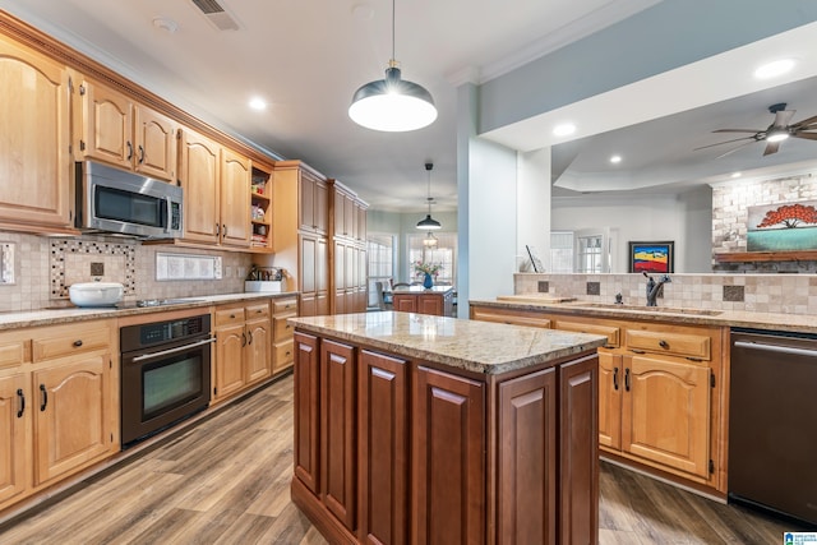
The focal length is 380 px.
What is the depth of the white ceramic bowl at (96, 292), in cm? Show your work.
Edge pixels: (68, 294), (123, 294)
True span ≈ 35.0 cm
Span in the image = 123 - 68 = 55 px
Depth = focal length · true span / span in the image = 380 · 35.0 / 55 = 241.8 cm
